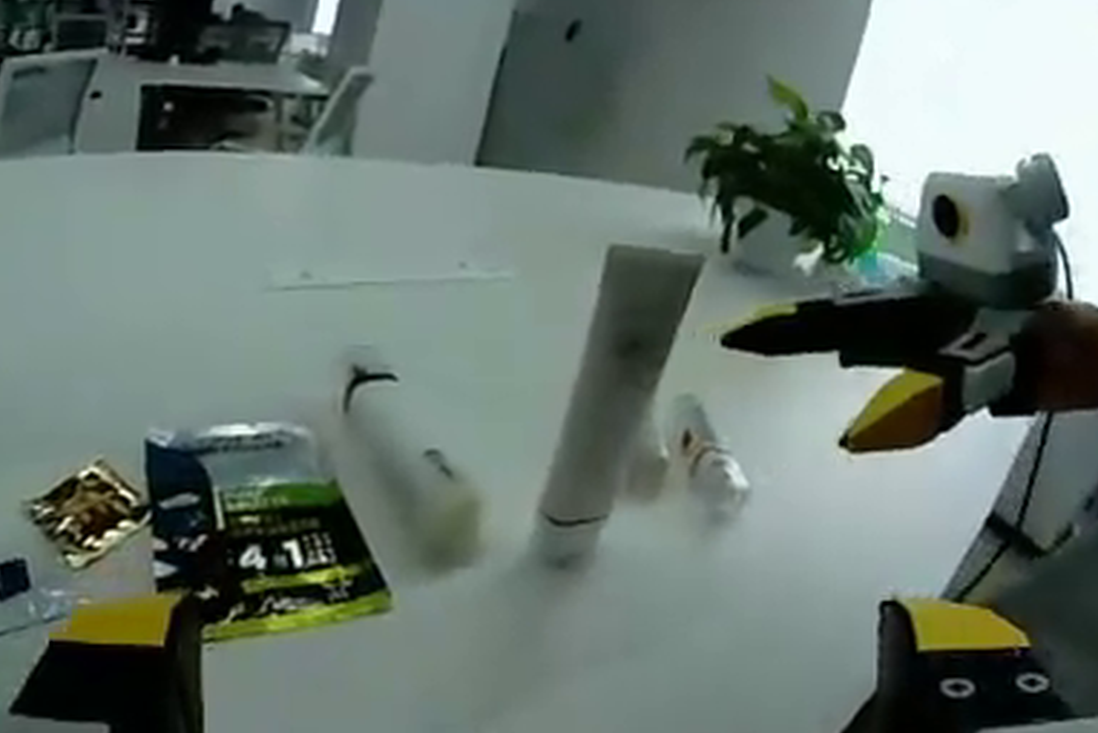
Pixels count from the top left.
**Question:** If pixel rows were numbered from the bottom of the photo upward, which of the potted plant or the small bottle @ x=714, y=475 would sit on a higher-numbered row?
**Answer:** the potted plant

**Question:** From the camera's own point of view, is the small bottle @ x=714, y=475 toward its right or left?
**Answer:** right

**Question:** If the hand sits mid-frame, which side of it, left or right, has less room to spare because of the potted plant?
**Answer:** right

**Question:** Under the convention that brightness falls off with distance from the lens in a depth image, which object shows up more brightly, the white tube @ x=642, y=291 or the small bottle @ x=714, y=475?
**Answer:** the white tube

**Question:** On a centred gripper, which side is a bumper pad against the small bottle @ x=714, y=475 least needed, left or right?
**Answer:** left

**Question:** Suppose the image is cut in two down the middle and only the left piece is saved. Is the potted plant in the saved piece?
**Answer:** no

